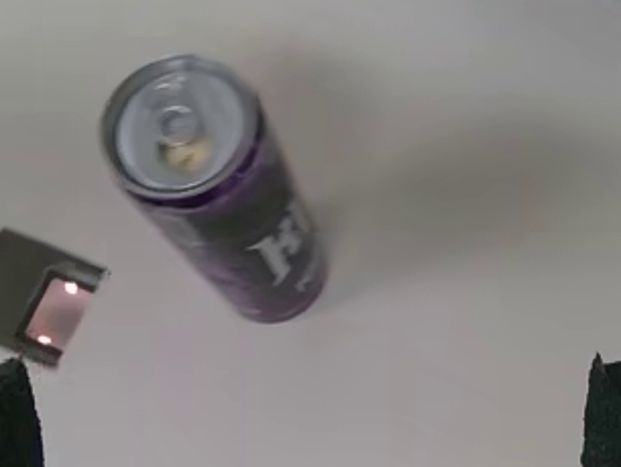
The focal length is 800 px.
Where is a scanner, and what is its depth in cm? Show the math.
Location: (3, 296)
Endpoints: (1, 347), (52, 245)
Size in the image = √((52 − 1)² + (347 − 245)²) = 114 px
True size ≈ 6.0 cm
Distance = focal length × true size ÷ size in the image = 800 × 6.0 ÷ 114 = 42.1 cm
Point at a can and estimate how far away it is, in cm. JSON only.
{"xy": [218, 198], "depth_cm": 26.8}
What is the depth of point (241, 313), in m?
0.388
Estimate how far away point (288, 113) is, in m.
0.433
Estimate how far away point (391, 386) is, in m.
0.390
